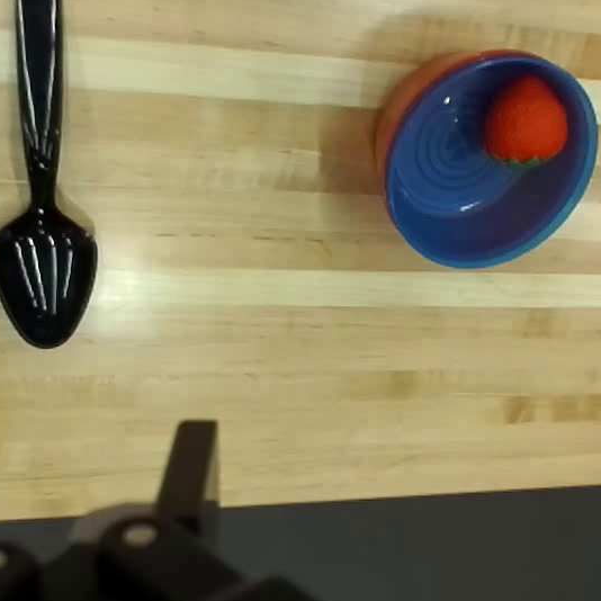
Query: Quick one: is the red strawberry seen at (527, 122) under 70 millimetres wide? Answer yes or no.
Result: yes
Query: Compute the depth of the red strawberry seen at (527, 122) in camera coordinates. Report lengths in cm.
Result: It's roughly 43.4 centimetres from the lens.
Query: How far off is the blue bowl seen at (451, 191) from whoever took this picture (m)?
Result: Depth: 0.492 metres.
